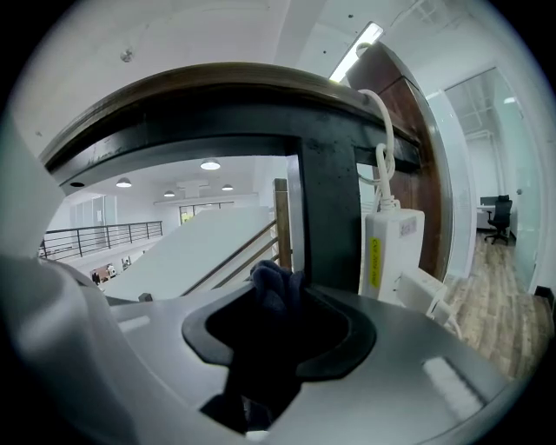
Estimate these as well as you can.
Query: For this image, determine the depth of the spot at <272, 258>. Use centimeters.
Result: Close to 154.5 centimeters.
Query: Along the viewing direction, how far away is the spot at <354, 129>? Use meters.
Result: Depth: 0.102 meters.
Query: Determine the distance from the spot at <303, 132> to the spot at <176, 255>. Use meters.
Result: 1.824 meters or so.
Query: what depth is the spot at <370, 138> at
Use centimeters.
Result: It's about 10.6 centimeters away.
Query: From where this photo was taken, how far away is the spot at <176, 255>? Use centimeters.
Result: It's 130.1 centimeters away.
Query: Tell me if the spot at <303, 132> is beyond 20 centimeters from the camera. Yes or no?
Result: no
